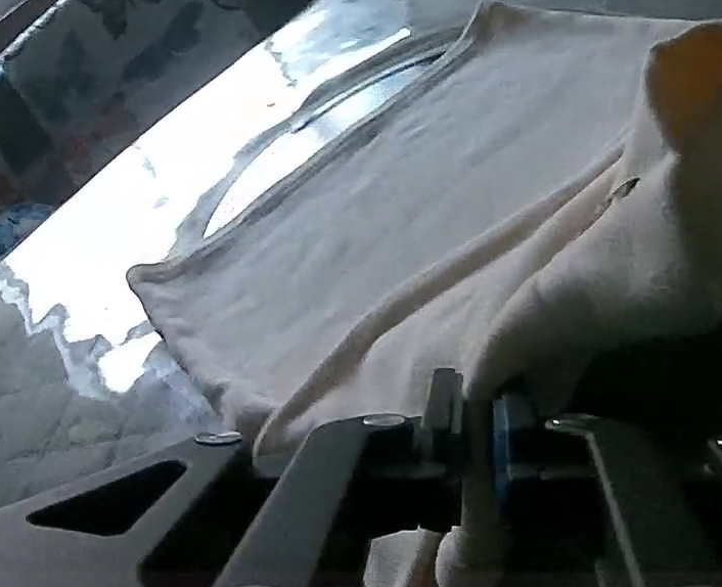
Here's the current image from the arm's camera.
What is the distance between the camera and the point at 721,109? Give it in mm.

154

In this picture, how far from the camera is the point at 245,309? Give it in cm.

35.8

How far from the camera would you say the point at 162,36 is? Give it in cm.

180.0

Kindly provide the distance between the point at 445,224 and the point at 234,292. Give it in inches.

4.6

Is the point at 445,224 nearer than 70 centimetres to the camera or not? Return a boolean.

true

